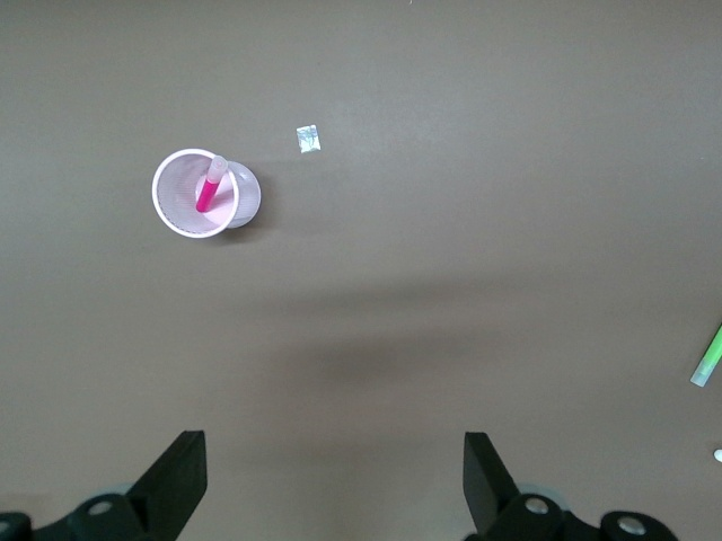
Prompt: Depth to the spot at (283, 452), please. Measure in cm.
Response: About 59.3 cm from the camera.

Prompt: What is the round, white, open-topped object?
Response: A cup

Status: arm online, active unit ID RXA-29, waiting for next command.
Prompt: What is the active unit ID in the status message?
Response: RXA-29

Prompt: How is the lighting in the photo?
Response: The lighting is rather dim and soft, with faint shadows on the grey surface.

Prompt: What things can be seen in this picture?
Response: White cup, pink marker, green marker, small shiny square, black gripper fingers

